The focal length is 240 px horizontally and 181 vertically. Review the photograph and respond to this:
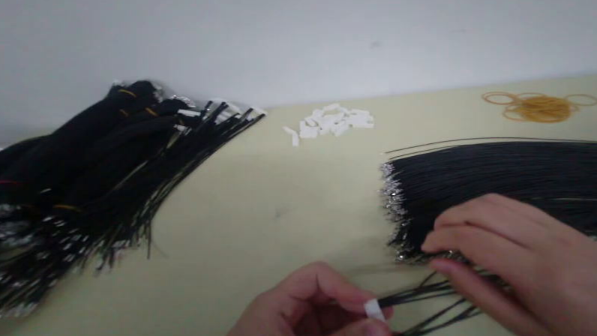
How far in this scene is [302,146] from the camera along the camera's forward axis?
35.2cm

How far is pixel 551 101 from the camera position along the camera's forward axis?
279 mm

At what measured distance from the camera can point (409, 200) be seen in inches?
8.84

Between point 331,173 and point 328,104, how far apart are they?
212 mm

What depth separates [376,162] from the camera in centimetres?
29.0

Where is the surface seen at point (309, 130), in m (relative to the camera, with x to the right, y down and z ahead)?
(0.019, -0.079, 0.375)

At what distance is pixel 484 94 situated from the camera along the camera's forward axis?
1.142 feet

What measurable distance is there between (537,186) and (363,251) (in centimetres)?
19.4

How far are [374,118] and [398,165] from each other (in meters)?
0.137

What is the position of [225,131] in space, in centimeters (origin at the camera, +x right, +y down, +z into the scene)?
(-11.6, -8.0, 42.9)

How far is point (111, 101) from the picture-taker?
1.481 ft

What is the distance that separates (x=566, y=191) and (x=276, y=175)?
312 millimetres

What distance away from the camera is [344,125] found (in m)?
0.364

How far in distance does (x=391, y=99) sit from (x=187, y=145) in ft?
1.147

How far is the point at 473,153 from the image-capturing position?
252 millimetres

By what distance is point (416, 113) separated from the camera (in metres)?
0.347

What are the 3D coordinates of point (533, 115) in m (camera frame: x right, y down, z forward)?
(0.335, -0.101, 0.275)

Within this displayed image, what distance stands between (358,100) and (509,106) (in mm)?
246
